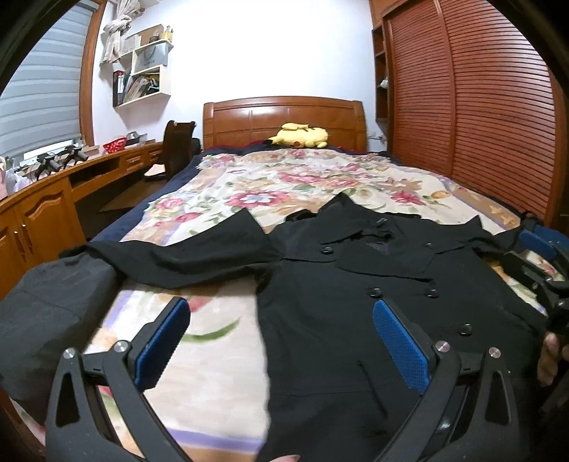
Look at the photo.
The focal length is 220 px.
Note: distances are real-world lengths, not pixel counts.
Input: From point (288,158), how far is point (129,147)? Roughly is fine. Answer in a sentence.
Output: Measured in 3D, the distance from point (288,158) to point (129,147) is 1423 millimeters.
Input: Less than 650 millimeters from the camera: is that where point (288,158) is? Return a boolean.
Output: false
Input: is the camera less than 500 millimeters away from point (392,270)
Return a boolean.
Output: true
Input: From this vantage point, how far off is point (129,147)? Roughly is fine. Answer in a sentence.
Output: The estimated depth of point (129,147) from the camera is 1468 millimeters.
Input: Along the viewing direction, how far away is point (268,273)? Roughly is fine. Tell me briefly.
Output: Looking through the camera, point (268,273) is about 310 millimeters away.
